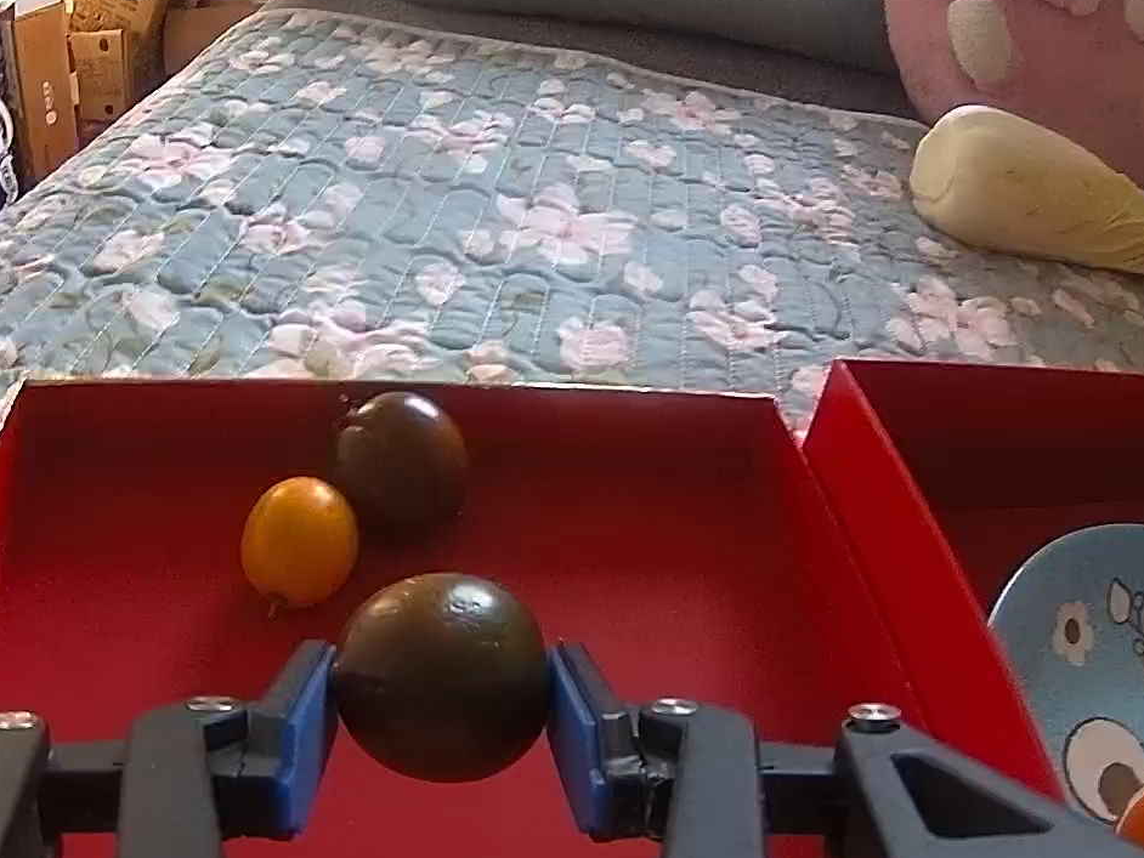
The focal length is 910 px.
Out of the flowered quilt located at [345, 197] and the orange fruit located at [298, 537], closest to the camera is the orange fruit.
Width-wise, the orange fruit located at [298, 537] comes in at 3.0 centimetres.
